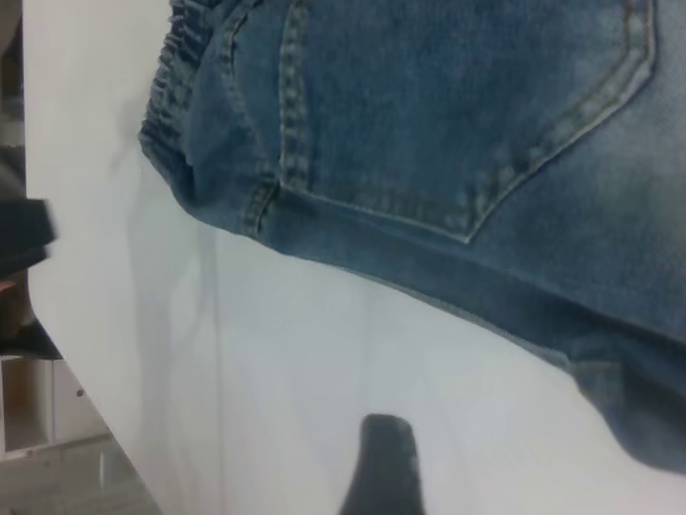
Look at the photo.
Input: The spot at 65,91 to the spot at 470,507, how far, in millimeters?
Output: 530 mm
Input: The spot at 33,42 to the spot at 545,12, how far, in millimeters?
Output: 644 mm
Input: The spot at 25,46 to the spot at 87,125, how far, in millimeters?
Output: 184 mm
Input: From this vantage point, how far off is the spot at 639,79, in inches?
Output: 8 in
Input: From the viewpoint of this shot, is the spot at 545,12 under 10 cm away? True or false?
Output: false
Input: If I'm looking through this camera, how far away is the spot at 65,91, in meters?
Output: 0.69 m
